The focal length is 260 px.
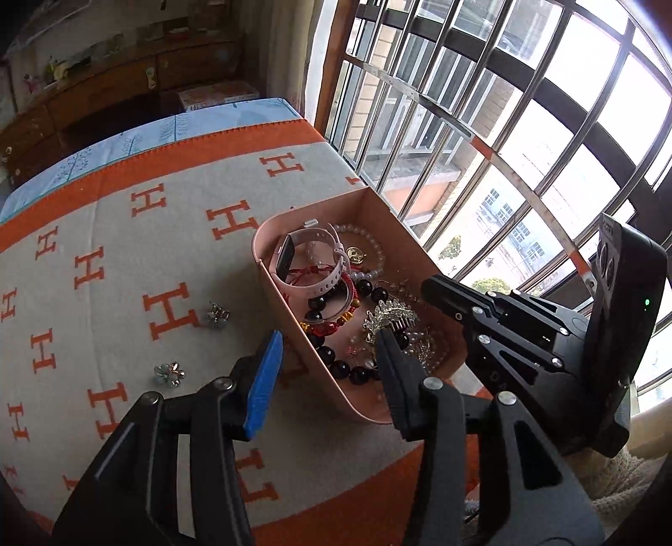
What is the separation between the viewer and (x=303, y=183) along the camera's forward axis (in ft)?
0.986

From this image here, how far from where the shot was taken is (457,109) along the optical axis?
43.2cm

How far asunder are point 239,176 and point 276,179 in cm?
4.6

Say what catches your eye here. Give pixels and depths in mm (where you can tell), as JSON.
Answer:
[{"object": "pink tray", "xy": [286, 313], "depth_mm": 166}, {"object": "silver hair comb", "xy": [391, 313], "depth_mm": 200}, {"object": "barred window", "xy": [504, 126]}, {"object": "pink smartwatch", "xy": [313, 263], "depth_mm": 233}]

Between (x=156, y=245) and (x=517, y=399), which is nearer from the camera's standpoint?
(x=517, y=399)

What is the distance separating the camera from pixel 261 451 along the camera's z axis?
145 mm

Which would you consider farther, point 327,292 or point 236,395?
point 327,292

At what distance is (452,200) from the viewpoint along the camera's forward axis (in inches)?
22.06

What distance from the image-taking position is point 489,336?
0.118 metres

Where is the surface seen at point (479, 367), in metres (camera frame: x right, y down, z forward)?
(0.078, 0.054, 0.109)

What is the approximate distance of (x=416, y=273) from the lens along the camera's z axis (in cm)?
22.8

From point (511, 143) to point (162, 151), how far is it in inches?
23.69

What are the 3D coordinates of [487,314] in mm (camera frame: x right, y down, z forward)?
(96, 31, 134)

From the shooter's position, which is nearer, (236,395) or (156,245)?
(236,395)

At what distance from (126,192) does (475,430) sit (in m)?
0.380

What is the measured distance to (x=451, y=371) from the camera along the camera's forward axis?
177mm

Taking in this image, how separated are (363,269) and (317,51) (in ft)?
1.920

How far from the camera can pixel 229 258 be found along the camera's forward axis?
22.5 centimetres
